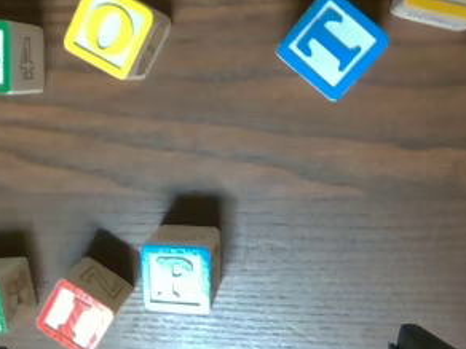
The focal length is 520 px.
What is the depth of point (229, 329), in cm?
25.4
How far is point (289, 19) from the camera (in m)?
0.218
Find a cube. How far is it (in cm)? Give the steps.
Pixel: (117, 35)
Edges: (76, 13), (157, 53)
Apparent size = sqrt((157 - 76)^2 + (53 - 13)^2) = 90 px
True size ≈ 3.7 cm
Depth = focal length * true size / apparent size = 520 * 3.7 / 90 = 21.4 cm
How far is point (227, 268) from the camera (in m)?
0.248
